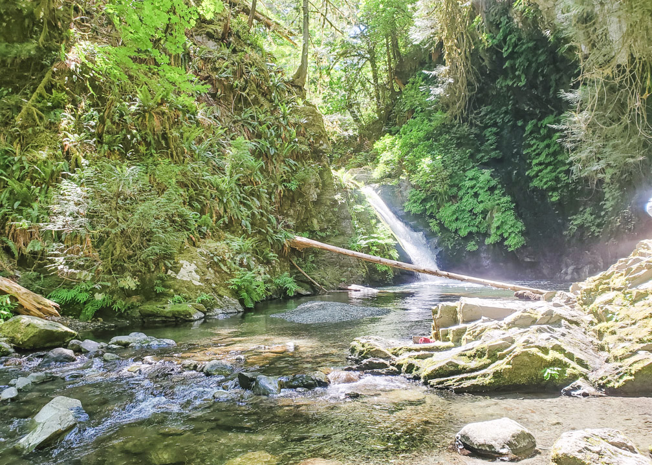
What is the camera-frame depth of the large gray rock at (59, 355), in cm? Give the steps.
Opposite edges: (43, 359), (76, 357)
Real span across the line of sight ≈ 33.6 cm
Span in the image = √((76 − 43)² + (359 − 357)²) = 33 px
Focal length ≈ 370 px
Distance = focal length × real span ÷ span in the image = 370 × 33.6 ÷ 33 = 376.7 cm
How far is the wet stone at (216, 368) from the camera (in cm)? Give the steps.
Opposite edges: (203, 369), (234, 369)
Real span across the line of sight ≈ 29.0 cm
Span in the image = 234 − 203 = 31 px
Distance = focal length × real span ÷ span in the image = 370 × 29.0 ÷ 31 = 346.1 cm
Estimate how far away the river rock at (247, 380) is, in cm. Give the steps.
Opposite edges: (237, 375), (259, 375)
Real span across the line of sight ≈ 17.7 cm
Span in the image = 259 − 237 = 22 px
Distance = focal length × real span ÷ span in the image = 370 × 17.7 ÷ 22 = 297.7 cm
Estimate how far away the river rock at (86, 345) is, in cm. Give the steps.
Opposite edges: (68, 344), (105, 344)
Real span across the line of sight ≈ 42.6 cm
Span in the image = 105 − 68 = 37 px
Distance = focal length × real span ÷ span in the image = 370 × 42.6 ÷ 37 = 426.0 cm
